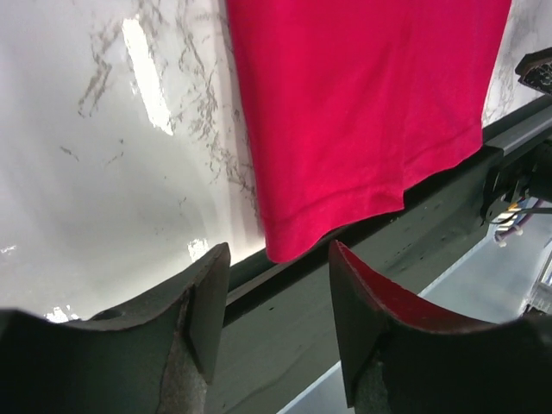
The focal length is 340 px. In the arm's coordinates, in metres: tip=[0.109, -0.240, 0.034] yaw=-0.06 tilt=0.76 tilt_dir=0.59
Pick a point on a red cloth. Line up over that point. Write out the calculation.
Red cloth: at (363, 90)
Where the gripper would land: (244, 227)
Error right in the image: about 0.071 m
Error up in the image: about 0.060 m
Image right, in the arm's axes = (cos(yaw), sin(yaw)) = (cos(-0.06), sin(-0.06)) = (0.998, -0.060)
Image up, in the arm's axes = (-sin(yaw), cos(yaw)) = (0.060, 0.998)
Move = error right * image right + error up * image up = 0.071 * (0.998, -0.060) + 0.060 * (0.060, 0.998) = (0.074, 0.056) m
New position = tip + move = (0.109, -0.240) + (0.074, 0.056) = (0.183, -0.184) m
Length of the move = sqrt(0.074^2 + 0.056^2) = 0.093 m
Lined up before moving (within 0.02 m)? 0.093 >= 0.02, so no
